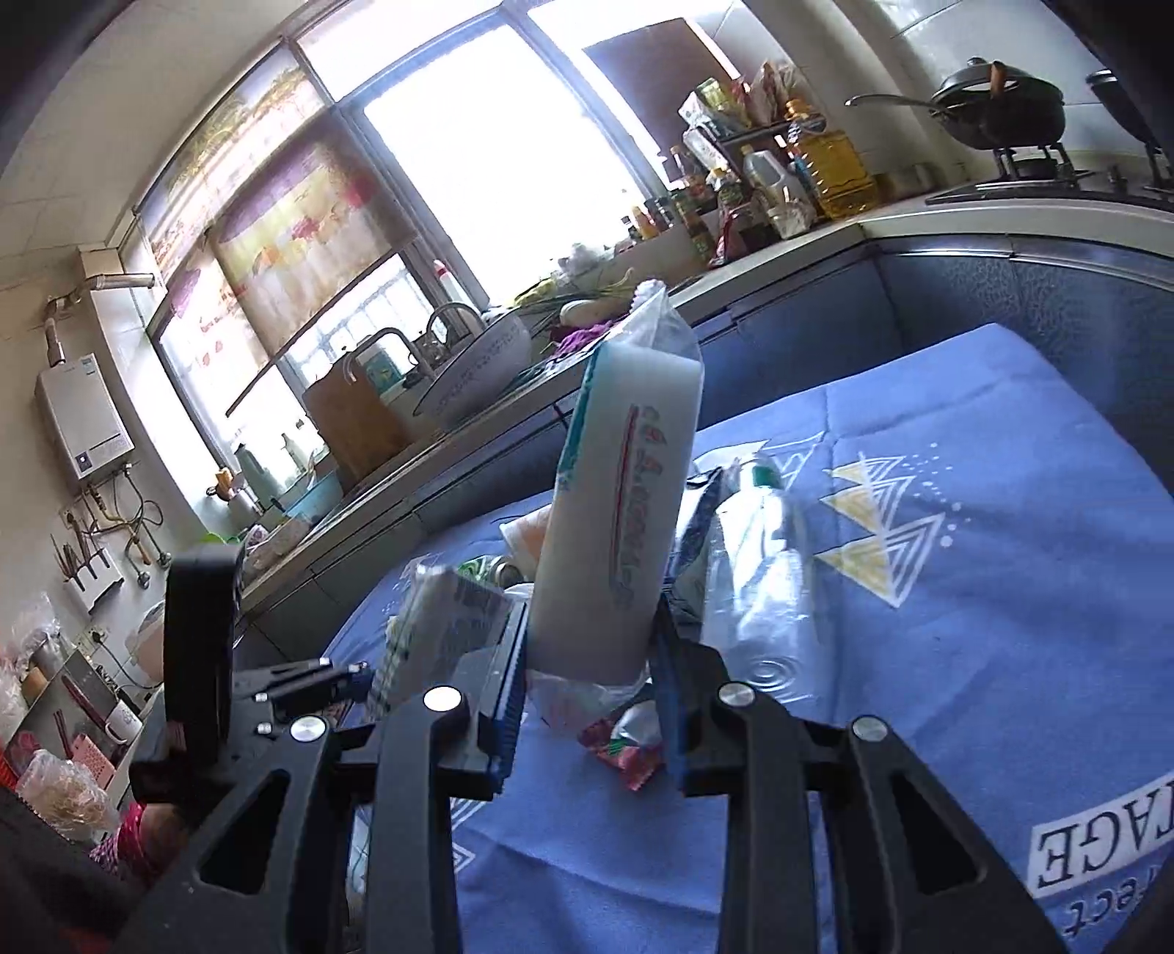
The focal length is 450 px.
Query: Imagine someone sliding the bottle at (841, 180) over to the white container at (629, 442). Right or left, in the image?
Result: left
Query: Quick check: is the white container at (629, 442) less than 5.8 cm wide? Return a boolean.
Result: True
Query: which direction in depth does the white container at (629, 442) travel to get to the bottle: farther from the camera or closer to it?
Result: farther
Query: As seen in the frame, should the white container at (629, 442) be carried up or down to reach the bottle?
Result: up
